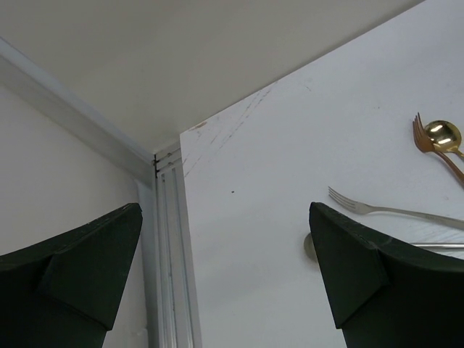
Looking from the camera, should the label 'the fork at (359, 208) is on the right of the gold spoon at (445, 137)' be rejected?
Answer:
yes
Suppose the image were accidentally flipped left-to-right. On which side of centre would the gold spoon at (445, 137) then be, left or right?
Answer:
left
